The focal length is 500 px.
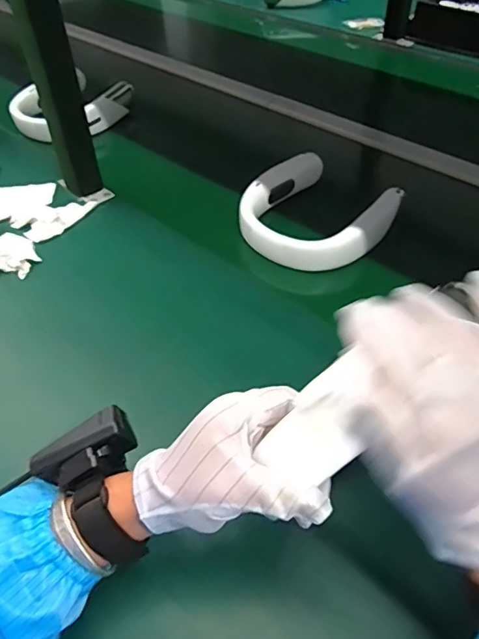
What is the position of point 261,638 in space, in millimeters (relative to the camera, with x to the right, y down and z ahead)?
(15, 226, 351)

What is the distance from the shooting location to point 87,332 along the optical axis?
2.168 ft

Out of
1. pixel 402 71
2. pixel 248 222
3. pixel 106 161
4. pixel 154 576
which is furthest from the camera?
pixel 402 71

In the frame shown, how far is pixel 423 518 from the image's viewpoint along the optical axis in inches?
10.53

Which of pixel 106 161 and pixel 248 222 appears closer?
pixel 248 222

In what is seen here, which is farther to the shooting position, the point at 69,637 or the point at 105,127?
the point at 105,127

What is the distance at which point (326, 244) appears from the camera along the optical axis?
61.3cm

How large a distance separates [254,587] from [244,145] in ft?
5.111

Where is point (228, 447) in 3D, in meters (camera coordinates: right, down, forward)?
(-0.006, 0.076, 0.293)

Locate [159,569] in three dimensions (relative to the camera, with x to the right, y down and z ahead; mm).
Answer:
(-62, 195, 387)

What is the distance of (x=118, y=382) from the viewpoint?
662 mm

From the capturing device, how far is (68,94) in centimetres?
68.1

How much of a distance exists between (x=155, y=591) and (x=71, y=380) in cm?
34.6

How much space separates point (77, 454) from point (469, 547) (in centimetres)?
24.7

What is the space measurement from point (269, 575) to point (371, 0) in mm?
1634

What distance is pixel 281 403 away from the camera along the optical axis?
11.80 inches

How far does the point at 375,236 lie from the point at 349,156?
1.063m

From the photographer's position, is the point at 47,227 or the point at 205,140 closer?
the point at 47,227

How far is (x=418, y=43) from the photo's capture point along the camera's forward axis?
1173 millimetres

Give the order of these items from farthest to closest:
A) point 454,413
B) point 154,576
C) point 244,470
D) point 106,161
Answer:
point 106,161 > point 154,576 > point 244,470 > point 454,413

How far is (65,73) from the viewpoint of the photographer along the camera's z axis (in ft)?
2.165

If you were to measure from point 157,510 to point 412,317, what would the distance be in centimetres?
19.3

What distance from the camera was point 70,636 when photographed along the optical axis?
35.1 cm
